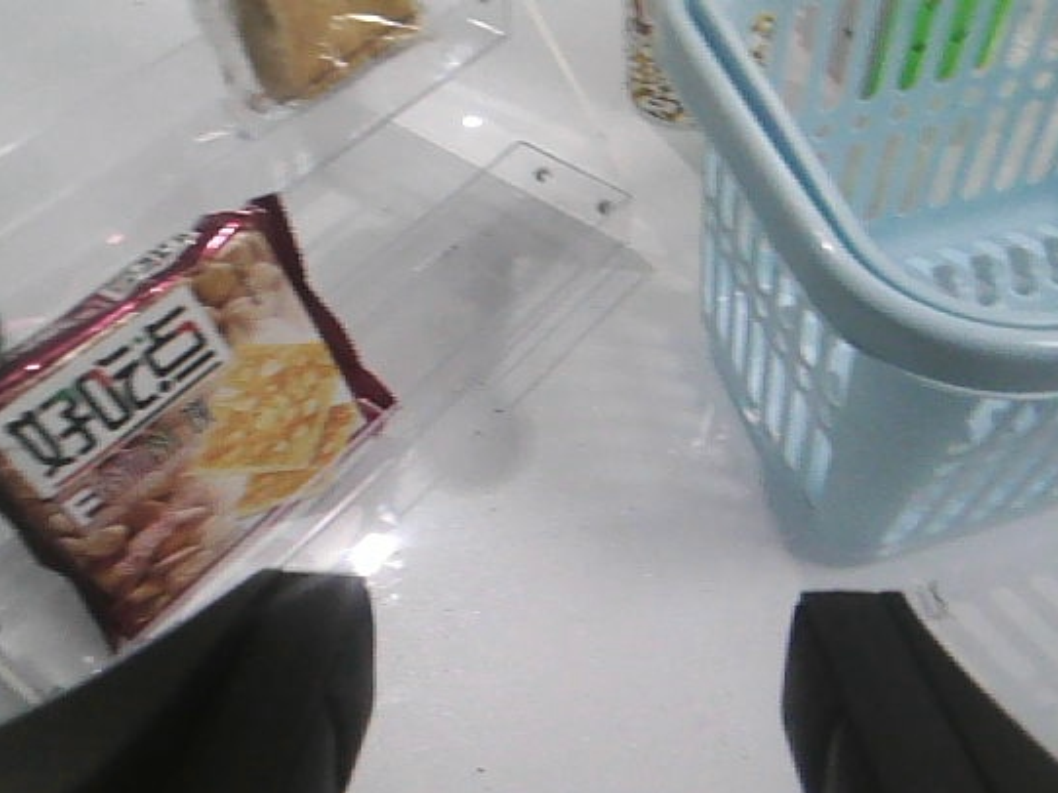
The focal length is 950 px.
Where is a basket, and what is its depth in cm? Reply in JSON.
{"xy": [961, 190], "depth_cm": 49.6}
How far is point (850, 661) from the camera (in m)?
0.095
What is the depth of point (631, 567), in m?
0.412
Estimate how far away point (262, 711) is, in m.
0.089
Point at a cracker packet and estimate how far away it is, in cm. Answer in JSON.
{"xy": [184, 405], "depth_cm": 35.3}
